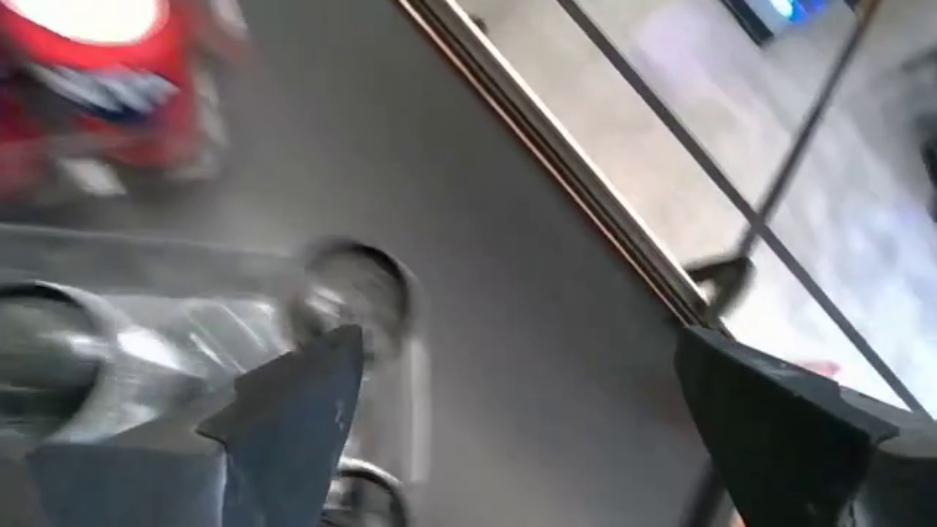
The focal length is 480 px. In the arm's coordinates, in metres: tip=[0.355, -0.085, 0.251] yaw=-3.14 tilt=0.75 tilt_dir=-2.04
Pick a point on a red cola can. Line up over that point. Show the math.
Red cola can: at (103, 49)
Going straight down, the gripper lands at: (345, 390)
Offset right in the picture: about -0.141 m
Offset up in the picture: about 0.143 m
Picture right, in the arm's axes = (cos(yaw), sin(yaw)) = (cos(-3.14), sin(-3.14)) = (-1.000, -0.002)
Picture up, in the arm's axes = (-sin(yaw), cos(yaw)) = (0.002, -1.000)
Move = offset right * picture right + offset up * picture up = -0.141 * (-1.000, -0.002) + 0.143 * (0.002, -1.000) = (0.141, -0.143) m
Goal = tip + move = (0.355, -0.085) + (0.141, -0.143) = (0.496, -0.228) m
Distance to move = sqrt(0.141^2 + (-0.143)^2) = 0.201 m
Lined up before moving (within 0.02 m)? 0.201 >= 0.02, so no
